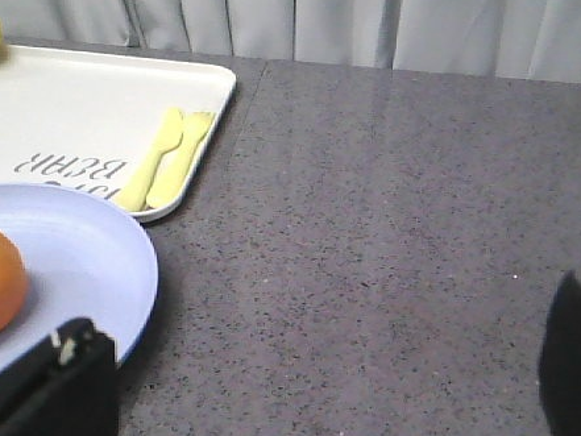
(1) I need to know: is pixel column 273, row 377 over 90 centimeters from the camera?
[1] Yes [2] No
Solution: [2]
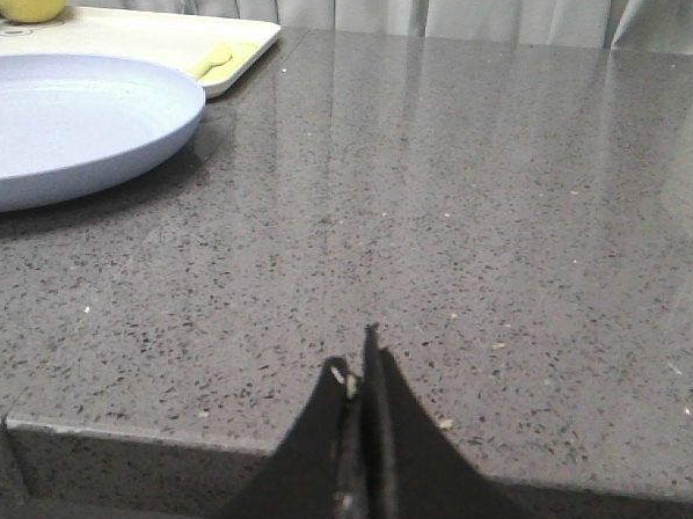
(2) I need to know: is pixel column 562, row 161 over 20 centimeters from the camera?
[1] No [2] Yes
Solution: [2]
